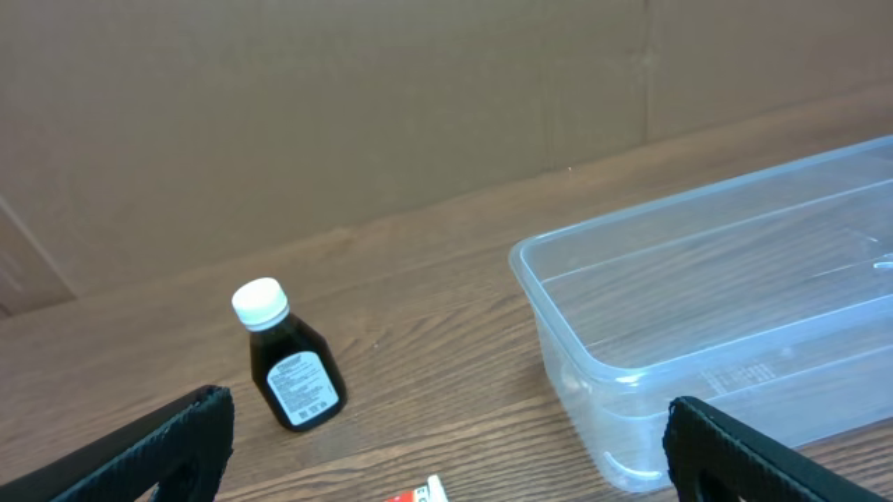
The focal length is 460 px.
Drag the white cap near [258, 299] horizontally toward the nearest side edge of the frame. Which of its sides is at the back, right or left?
1: left 2: right
2
Suppose the container near [712, 293] moved straight down the image without any sideways drift. Would it end up in the right half of the frame?
1: no 2: yes
2
